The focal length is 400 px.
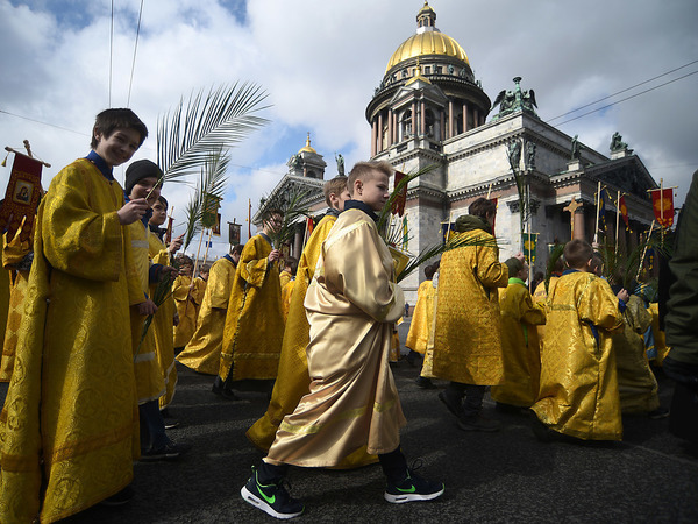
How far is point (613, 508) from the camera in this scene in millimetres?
2053

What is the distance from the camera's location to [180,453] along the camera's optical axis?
2666 mm

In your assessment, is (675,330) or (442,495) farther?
(442,495)

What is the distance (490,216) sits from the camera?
12.4 feet

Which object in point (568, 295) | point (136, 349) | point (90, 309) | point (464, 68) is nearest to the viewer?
point (90, 309)

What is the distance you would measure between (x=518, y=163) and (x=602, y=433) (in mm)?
22977

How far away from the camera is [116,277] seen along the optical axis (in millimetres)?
1922

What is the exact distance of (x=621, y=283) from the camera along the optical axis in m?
4.54

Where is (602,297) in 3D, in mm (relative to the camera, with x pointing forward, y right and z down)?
(3145, 1975, 277)

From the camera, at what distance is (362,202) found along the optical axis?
2.29m

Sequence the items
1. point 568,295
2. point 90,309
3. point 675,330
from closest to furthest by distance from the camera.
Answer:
point 675,330 → point 90,309 → point 568,295

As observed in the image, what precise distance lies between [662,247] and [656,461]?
1978mm

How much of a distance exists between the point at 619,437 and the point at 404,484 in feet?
6.34

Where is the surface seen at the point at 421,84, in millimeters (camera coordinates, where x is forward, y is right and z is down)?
(31578, 5700, -13907)

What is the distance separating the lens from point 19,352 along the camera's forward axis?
1720mm

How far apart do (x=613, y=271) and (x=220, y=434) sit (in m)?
4.37

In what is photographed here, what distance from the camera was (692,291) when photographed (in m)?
1.50

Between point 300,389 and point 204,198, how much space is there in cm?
135

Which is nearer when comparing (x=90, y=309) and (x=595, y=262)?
(x=90, y=309)

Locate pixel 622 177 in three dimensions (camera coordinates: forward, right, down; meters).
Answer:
(29.27, 19.90, -6.13)

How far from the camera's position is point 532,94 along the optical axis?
26453 millimetres

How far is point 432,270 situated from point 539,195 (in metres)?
21.1

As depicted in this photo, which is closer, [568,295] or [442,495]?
[442,495]
